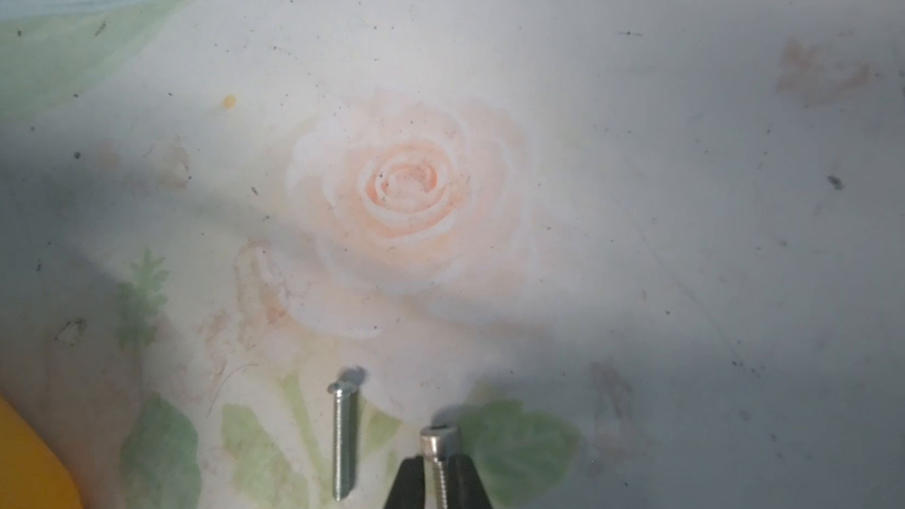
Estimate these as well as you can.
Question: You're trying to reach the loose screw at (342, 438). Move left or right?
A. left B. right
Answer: A

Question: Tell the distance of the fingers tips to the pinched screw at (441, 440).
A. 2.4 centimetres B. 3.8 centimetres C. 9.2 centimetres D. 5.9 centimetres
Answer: A

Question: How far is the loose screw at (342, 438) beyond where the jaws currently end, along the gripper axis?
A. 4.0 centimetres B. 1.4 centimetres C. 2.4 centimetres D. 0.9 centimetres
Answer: C

